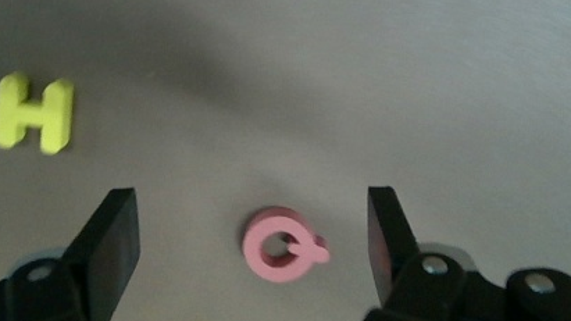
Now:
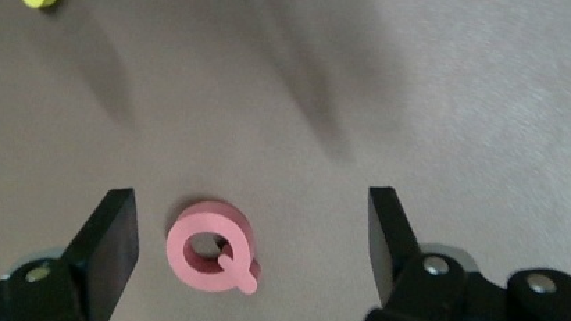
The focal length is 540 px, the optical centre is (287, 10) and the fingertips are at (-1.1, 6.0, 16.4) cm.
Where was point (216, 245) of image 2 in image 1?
[283, 241]
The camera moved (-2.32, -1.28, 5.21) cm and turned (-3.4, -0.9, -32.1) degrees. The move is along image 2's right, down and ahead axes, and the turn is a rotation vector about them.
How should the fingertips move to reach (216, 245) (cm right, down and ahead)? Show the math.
Same point in image 1: (283, 241)
Lens distortion: small
Corrected for the turn = (283, 241) rotated by (3.4, 0.9, 32.1) degrees = (180, 171)
Disparity in y = 171 - 245 = -74 px
Pixels from centre = 171 - 10 = 161 px
Depth = (focal length * move down - pixels from centre * move ahead) / disparity = (540 * (-1.28) - 161 * 5.21) / (-74) = (-691.2 - 838.81) / (-74) = -1530.01 / (-74) = 20.7 cm
Right of the camera = (x - centre x) * depth / focal length = (216 - 287) * 20.7 / 540 = -2.7 cm
Down from the camera = (y - centre y) * depth / focal length = (245 - 10) * 20.7 / 540 = 9.0 cm
Offset = (right, down, depth) - fingertips = (-2.7, 9.0, 20.7) - (-1.1, 6.0, 16.4) = (-1.6, 3.0, 4.3) cm
Between the fingers? no
